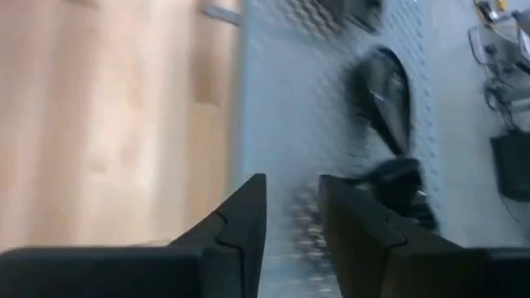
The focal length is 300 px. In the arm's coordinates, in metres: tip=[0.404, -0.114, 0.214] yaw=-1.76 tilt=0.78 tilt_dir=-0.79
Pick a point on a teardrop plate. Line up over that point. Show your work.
Teardrop plate: pixel (383, 97)
Where the gripper would land: (166, 203)
Offset right in the image ≈ 0.127 m
Offset up in the image ≈ 0.079 m
Image right, in the arm's axes = (cos(yaw), sin(yaw)) = (cos(-1.76), sin(-1.76)) = (-0.188, -0.982)
Image up, in the arm's axes = (-sin(yaw), cos(yaw)) = (0.982, -0.188)
Move = offset right × image right + offset up × image up = 0.127 × (-0.188, -0.982) + 0.079 × (0.982, -0.188) = (0.054, -0.140) m
New position = tip + move = (0.404, -0.114) + (0.054, -0.140) = (0.458, -0.254) m
Length of the move = √(0.054² + (-0.140)²) = 0.150 m
Already lined up (within 0.02 m)? 0.150 ≥ 0.02, so no
